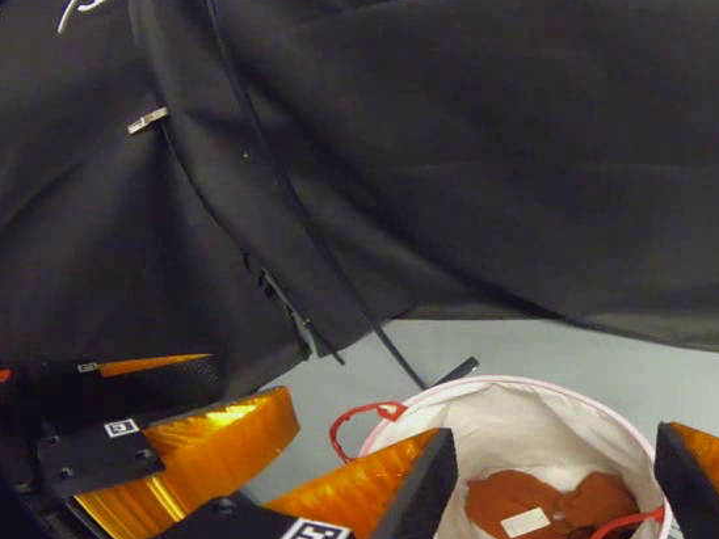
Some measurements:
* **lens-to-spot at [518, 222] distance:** 740 millimetres
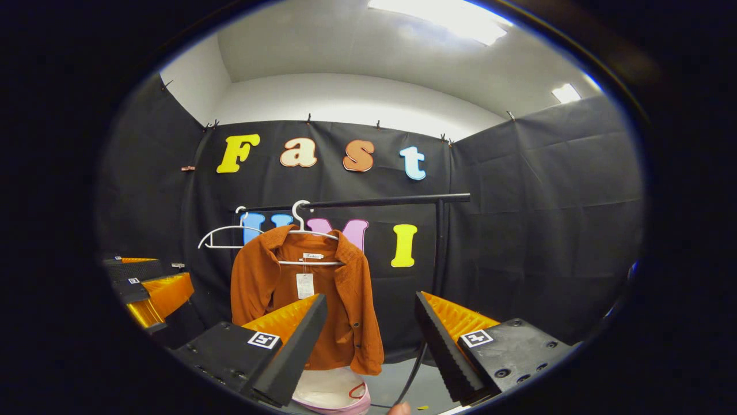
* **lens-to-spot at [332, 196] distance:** 1082 millimetres
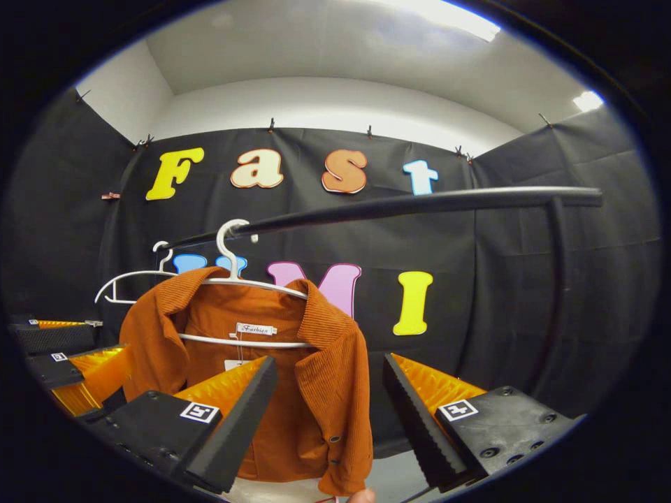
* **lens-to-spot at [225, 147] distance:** 909 millimetres
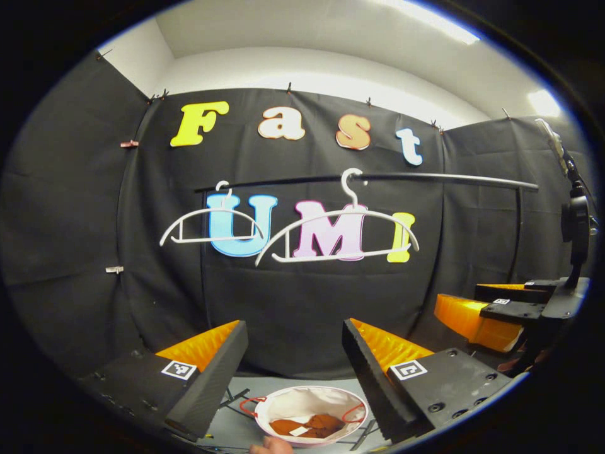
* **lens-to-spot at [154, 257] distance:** 775 millimetres
